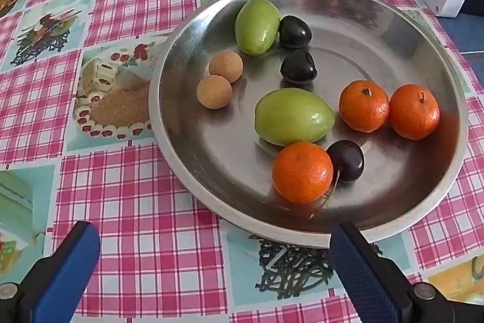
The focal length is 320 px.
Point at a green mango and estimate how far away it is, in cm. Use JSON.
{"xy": [290, 113], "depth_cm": 19.1}
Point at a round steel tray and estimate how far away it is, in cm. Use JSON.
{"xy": [215, 151], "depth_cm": 21.9}
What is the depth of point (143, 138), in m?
0.234
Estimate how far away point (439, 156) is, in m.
0.173
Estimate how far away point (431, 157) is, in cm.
18.1
